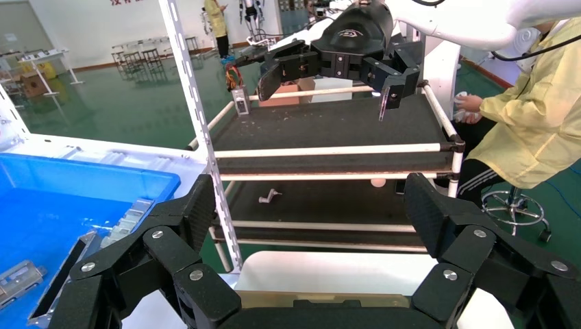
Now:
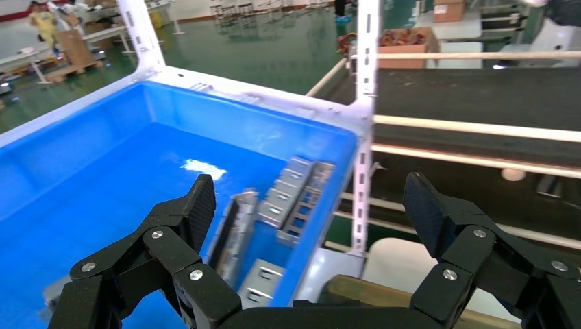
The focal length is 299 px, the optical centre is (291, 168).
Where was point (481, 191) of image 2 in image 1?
[358, 199]
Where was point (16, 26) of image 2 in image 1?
out of view
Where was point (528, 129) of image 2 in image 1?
[363, 147]
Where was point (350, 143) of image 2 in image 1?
[175, 183]
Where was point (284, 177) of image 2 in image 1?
[128, 216]
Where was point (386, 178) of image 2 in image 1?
[280, 201]
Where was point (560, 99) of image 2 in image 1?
[392, 120]
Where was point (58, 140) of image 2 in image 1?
out of view
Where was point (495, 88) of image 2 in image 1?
[351, 116]
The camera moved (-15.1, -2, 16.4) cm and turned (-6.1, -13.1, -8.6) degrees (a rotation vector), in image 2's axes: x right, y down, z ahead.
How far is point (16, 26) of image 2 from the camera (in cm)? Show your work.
Match in image 1: out of view, so can't triangulate
Depth by eye ≈ 396.5 cm
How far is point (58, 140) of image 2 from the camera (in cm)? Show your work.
Match in image 1: out of view, so can't triangulate
Depth by eye ≈ 37.5 cm
